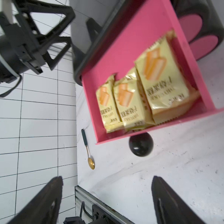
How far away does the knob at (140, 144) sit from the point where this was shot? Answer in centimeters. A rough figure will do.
15 cm
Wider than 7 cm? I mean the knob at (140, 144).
no
